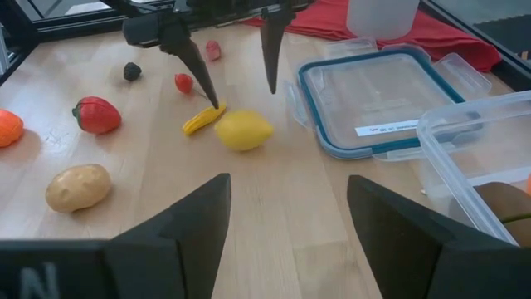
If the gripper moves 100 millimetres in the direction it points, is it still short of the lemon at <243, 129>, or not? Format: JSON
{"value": true}
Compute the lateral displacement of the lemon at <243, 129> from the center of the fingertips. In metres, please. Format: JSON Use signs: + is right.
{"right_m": -0.032}
